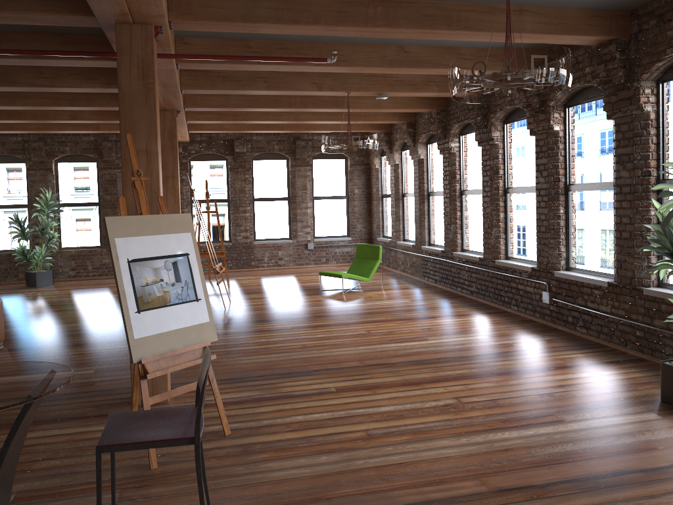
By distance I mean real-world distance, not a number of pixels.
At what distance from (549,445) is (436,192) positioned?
24.7ft

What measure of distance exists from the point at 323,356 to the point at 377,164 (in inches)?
341

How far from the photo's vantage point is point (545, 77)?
3569mm

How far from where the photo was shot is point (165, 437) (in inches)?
90.3

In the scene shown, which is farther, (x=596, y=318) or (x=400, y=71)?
(x=400, y=71)

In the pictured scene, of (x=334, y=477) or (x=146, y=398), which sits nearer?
(x=334, y=477)

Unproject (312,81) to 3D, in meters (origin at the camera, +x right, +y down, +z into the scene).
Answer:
(-0.33, -1.97, 7.94)

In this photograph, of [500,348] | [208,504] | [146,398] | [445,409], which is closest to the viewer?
[208,504]

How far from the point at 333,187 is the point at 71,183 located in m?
6.15

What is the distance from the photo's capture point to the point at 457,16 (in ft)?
17.3

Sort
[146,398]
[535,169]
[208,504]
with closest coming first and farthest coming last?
[208,504], [146,398], [535,169]

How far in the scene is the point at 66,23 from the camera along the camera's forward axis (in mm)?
4717

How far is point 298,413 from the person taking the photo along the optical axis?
4.48 metres

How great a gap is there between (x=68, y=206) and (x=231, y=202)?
3662mm

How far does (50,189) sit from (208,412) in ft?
34.0

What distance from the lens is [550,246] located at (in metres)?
7.20

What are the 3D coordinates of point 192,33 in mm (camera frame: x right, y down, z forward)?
(-1485, -1979, 5993)

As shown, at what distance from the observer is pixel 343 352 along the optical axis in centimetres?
622

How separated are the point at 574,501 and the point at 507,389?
1.82m

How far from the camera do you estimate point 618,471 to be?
3397 mm

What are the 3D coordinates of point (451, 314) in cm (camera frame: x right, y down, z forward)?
(160, 124, 809)

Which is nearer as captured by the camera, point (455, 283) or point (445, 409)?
point (445, 409)

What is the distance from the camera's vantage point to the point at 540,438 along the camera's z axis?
3.88 metres
